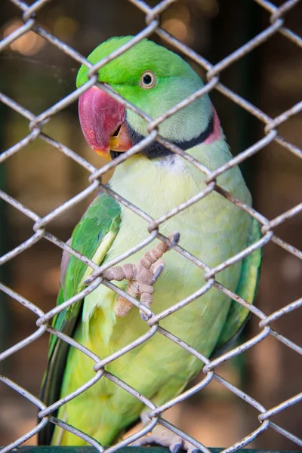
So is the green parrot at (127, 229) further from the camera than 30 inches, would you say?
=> no
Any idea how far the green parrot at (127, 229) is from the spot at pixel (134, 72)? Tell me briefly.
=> My estimate is 2.7 inches.
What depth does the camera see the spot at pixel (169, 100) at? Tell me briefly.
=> It's roughly 13.4 inches from the lens.
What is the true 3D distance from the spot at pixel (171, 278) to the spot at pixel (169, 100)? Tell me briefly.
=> Around 3.1 inches.
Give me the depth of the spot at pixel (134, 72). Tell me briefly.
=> Close to 13.0 inches.
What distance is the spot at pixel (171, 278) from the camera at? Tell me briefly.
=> It's 13.4 inches away.
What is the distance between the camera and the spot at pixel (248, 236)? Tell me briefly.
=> About 14.7 inches.
